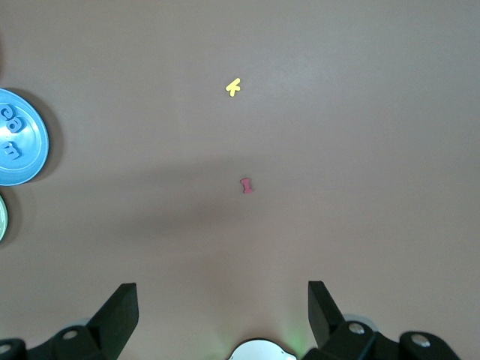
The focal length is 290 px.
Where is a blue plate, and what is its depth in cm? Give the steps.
Pixel: (30, 160)
Edges: (24, 99), (24, 182)
Apparent size = 182 − 99 = 83 px
Actual size ≈ 17.0 cm
Distance = focal length × actual size / apparent size = 290 × 17.0 / 83 = 59.4 cm
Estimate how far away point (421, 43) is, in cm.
55.8
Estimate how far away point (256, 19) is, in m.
0.552
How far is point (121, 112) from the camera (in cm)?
59.5
